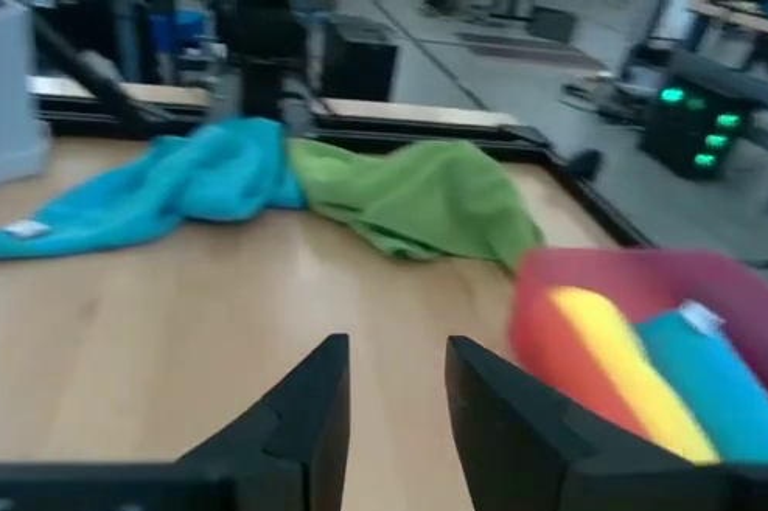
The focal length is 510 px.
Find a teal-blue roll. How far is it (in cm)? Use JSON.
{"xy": [748, 426], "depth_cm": 28.2}
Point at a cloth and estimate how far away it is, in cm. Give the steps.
Location: (426, 199)
Opposite edges: (302, 185), (525, 209)
Apparent span = sqrt((525 - 302)^2 + (209 - 185)^2) = 224 px
Actual span: about 20.6 cm
Distance = focal length * actual span / apparent span = 510 * 20.6 / 224 = 46.9 cm
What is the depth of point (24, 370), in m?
0.307
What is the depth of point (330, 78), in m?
2.309
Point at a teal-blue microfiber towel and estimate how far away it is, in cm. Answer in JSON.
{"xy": [212, 176], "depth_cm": 45.7}
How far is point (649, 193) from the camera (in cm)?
291.2
